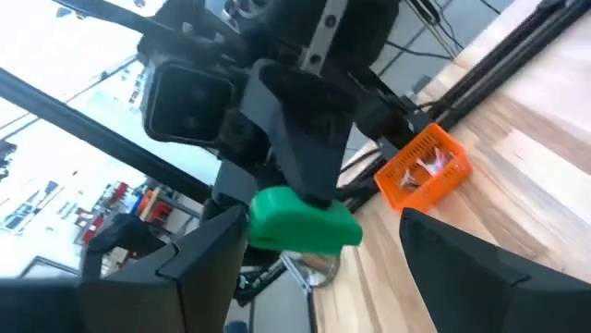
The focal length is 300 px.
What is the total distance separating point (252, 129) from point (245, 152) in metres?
0.014

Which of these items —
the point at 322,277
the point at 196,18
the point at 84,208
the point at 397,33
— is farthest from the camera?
the point at 84,208

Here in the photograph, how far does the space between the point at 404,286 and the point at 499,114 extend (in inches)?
13.27

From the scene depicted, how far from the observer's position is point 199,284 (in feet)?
0.224

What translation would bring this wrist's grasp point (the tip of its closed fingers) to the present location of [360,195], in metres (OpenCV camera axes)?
(0.134, 0.043, 0.557)

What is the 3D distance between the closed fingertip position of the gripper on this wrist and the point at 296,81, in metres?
0.070

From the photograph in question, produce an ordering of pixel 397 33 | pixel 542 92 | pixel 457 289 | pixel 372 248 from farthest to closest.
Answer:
pixel 397 33, pixel 372 248, pixel 542 92, pixel 457 289

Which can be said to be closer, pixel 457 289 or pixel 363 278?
pixel 457 289

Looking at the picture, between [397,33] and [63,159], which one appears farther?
[63,159]

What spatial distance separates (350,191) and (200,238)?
603 mm

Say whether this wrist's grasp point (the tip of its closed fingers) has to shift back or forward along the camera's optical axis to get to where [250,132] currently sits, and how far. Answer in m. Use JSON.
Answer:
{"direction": "forward", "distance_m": 0.070}

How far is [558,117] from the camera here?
1.424 ft

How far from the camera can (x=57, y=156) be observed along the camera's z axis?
3572 millimetres

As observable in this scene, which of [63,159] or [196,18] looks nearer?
[196,18]

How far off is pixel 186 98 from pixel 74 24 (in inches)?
186.77

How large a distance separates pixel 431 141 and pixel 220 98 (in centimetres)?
49.4

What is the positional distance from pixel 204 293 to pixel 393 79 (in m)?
2.798

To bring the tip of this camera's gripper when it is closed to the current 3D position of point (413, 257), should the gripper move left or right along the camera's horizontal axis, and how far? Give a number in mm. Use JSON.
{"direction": "right", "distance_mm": 27}

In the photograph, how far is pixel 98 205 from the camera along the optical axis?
3.673m

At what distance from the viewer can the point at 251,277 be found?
867 millimetres

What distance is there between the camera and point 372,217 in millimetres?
635

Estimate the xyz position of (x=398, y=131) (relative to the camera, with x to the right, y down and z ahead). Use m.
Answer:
(0.205, -0.072, 0.597)

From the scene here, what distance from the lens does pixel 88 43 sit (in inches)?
146.09

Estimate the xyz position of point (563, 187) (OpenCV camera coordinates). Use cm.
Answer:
(34.4, 2.5, 38.1)

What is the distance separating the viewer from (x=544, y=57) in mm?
504

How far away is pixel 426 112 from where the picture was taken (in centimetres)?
64.4

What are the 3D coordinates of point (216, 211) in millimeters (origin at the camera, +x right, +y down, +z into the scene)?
(-48, 27, 184)
